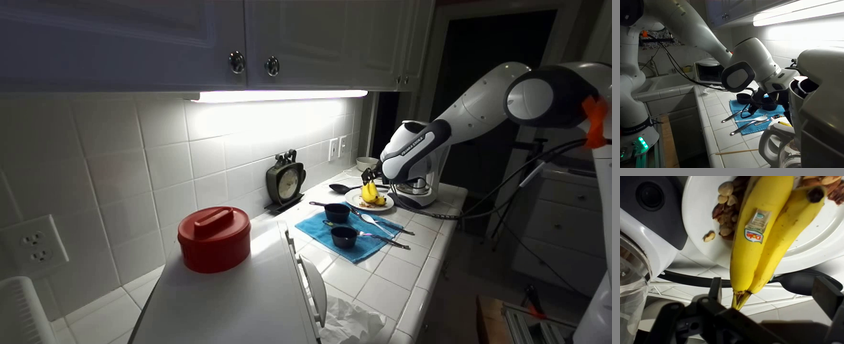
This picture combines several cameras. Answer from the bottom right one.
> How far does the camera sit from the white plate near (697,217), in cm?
Around 18 cm
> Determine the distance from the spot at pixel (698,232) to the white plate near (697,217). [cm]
Around 2 cm
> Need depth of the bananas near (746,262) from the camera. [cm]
Around 19 cm
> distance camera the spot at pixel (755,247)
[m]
Around 0.18 m
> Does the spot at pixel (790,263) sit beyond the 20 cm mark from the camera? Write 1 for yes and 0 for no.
1
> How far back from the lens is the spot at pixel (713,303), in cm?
Around 11 cm
